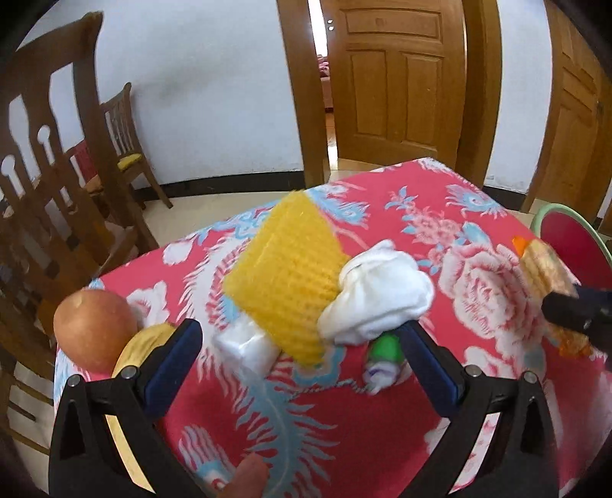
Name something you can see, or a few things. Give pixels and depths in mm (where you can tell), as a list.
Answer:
- crumpled white tissue [378,298]: 107 mm
- yellow sponge-like block [283,283]: 116 mm
- small white packet [244,344]: 119 mm
- apple [91,329]
- yellow fruit [141,344]: 119 mm

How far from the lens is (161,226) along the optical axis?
128.1cm

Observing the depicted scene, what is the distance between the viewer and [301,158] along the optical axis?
1.14 metres

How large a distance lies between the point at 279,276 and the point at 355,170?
140.5 centimetres

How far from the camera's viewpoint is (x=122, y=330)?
0.420 ft

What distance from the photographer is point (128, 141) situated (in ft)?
3.36

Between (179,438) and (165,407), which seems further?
(179,438)

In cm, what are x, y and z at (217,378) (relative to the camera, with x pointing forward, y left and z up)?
(13.0, 5.6, -8.1)

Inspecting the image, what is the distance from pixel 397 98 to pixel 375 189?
1204mm

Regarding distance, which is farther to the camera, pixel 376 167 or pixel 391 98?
pixel 376 167

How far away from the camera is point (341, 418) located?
107mm

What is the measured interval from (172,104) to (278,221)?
138.5cm

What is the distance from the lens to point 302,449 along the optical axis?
0.315 feet

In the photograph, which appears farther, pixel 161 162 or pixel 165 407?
pixel 161 162

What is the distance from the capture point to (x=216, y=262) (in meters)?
0.20

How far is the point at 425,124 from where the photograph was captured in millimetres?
1055

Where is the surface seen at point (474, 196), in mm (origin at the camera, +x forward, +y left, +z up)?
(228, -211, 70)

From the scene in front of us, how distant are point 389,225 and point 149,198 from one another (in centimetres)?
183.1
